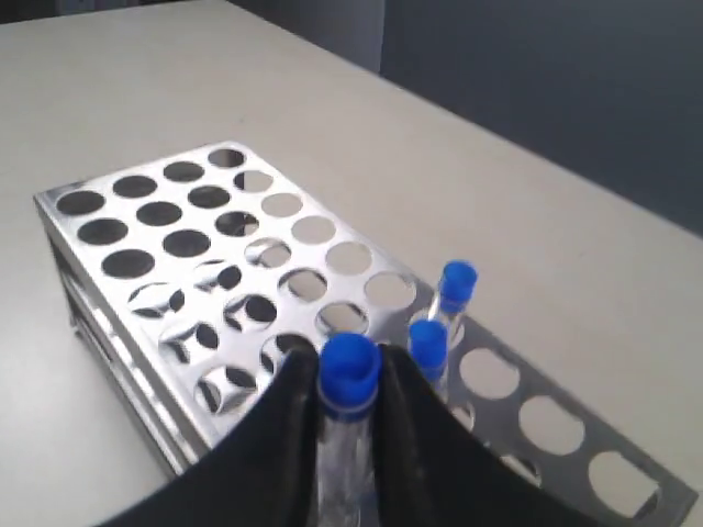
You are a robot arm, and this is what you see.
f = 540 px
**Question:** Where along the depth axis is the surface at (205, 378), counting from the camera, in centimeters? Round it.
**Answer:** It's 18 cm away.

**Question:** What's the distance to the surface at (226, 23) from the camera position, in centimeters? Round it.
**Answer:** Looks like 77 cm.

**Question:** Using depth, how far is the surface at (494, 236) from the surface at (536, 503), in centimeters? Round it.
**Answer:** Approximately 35 cm.

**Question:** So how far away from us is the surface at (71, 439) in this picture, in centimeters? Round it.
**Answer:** Depth: 25 cm.

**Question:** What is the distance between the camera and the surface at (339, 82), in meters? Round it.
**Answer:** About 0.62 m.

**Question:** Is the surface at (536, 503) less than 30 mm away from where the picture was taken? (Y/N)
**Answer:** N

